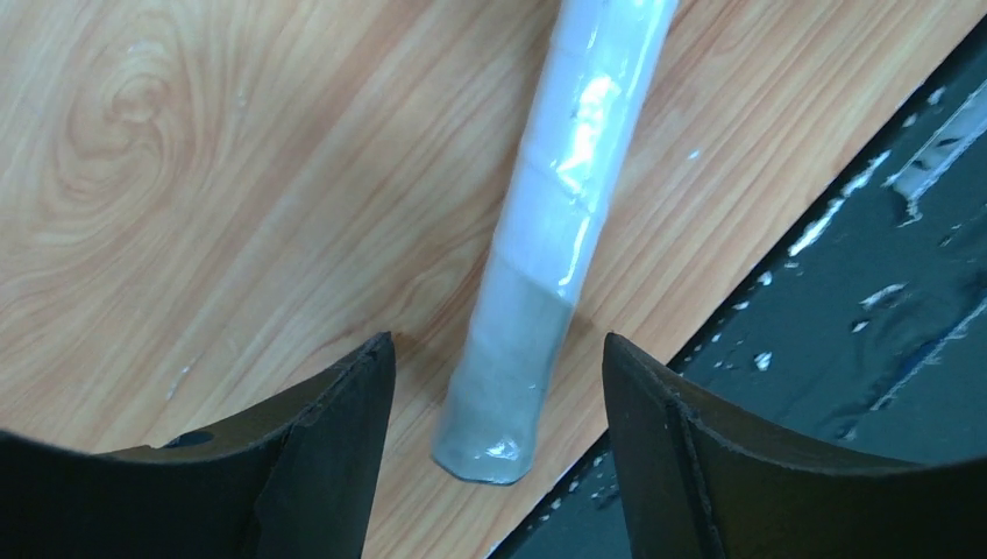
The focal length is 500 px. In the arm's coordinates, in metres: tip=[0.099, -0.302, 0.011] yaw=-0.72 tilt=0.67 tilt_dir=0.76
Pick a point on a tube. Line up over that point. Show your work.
Tube: at (608, 34)
Where the gripper would land: (497, 343)
Gap right in the image ≈ 0.022 m
Gap up in the image ≈ 0.081 m
Image right, in the arm's axes = (cos(yaw), sin(yaw)) = (cos(-0.72), sin(-0.72)) = (0.752, -0.659)
Image up, in the arm's axes = (-sin(yaw), cos(yaw)) = (0.659, 0.752)
Move = gap right · image right + gap up · image up = 0.022 · (0.752, -0.659) + 0.081 · (0.659, 0.752) = (0.070, 0.046) m
New position = tip + move = (0.099, -0.302) + (0.070, 0.046) = (0.169, -0.256) m
Length of the move = √(0.070² + 0.046²) = 0.084 m
Lined up before moving (within 0.02 m)? 0.084 ≥ 0.02, so no
